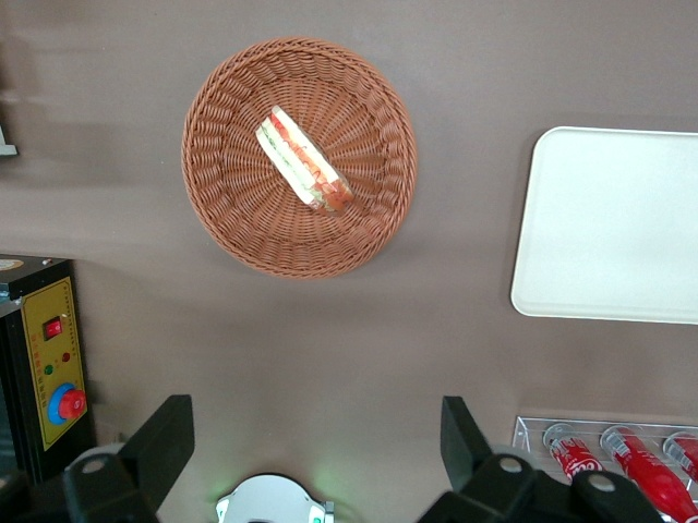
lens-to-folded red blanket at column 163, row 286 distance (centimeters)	folded red blanket not visible
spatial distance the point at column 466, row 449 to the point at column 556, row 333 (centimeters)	59.2
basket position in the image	column 229, row 222
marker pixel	marker not visible
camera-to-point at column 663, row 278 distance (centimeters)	60.5
